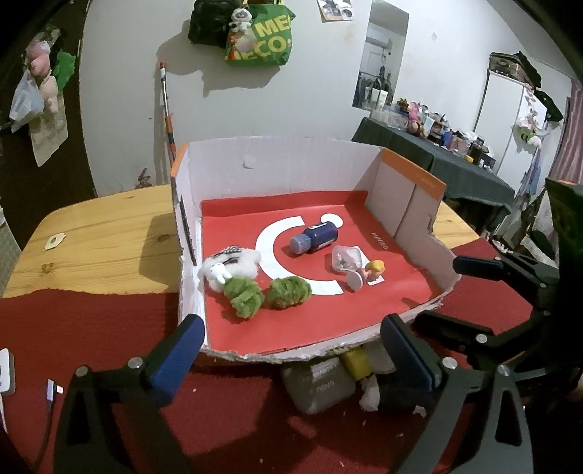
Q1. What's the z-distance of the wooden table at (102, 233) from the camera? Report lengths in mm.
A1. approx. 236 mm

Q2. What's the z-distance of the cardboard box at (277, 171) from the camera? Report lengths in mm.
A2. approx. 263 mm

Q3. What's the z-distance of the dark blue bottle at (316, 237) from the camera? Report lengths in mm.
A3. approx. 235 mm

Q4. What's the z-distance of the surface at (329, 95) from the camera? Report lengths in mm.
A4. approx. 1023 mm

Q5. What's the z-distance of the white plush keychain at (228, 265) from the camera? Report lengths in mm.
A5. approx. 186 mm

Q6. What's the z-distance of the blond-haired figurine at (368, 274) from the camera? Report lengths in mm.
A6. approx. 213 mm

